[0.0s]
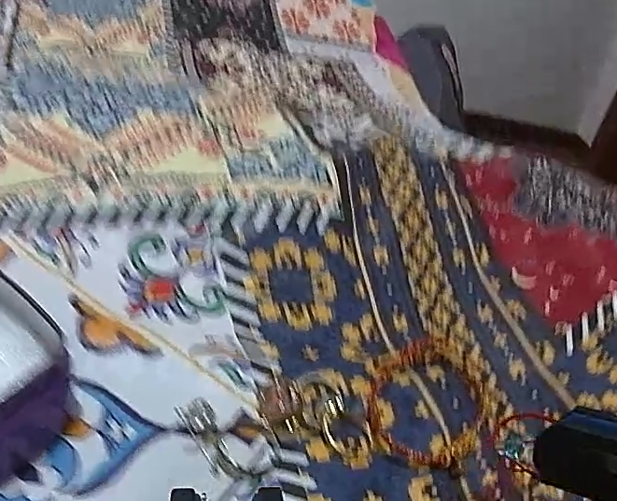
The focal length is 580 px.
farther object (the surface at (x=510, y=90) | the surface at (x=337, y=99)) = surface at (x=510, y=90)
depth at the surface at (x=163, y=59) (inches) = 22.8
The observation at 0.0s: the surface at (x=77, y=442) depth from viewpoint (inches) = 6.4
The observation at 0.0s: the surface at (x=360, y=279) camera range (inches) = 10.6
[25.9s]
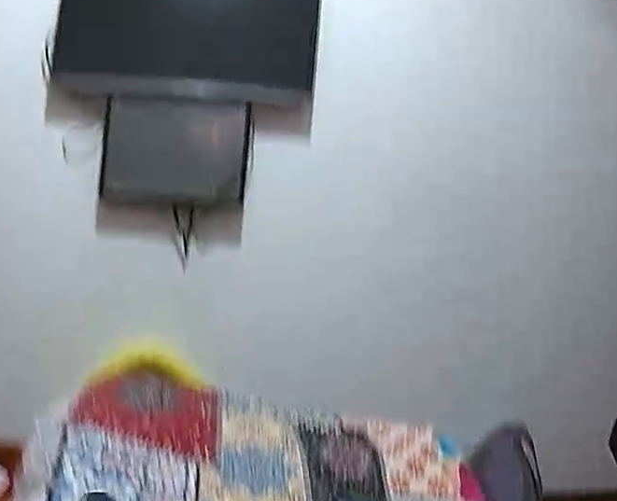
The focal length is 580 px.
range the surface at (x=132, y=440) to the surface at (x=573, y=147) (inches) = 67.6
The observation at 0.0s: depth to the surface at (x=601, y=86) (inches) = 79.0
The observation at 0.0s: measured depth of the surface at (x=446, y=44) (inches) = 62.2
